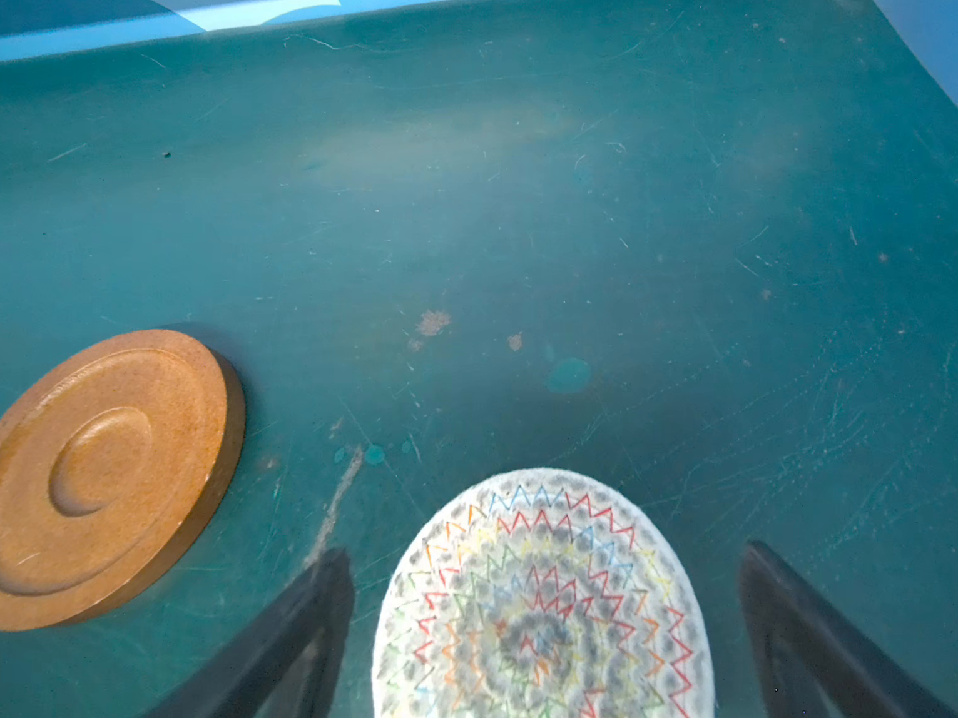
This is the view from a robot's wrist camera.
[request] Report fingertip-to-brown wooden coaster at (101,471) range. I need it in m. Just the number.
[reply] 0.195
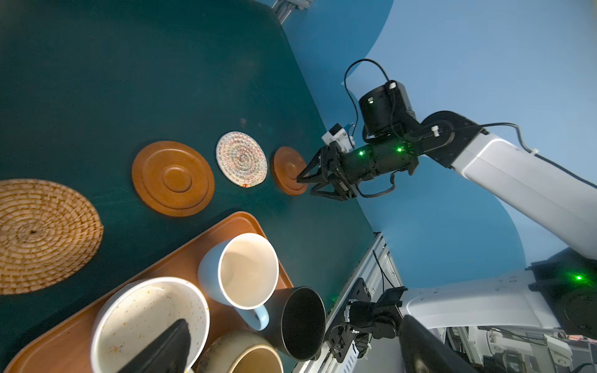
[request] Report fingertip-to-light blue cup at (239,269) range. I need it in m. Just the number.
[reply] 0.244
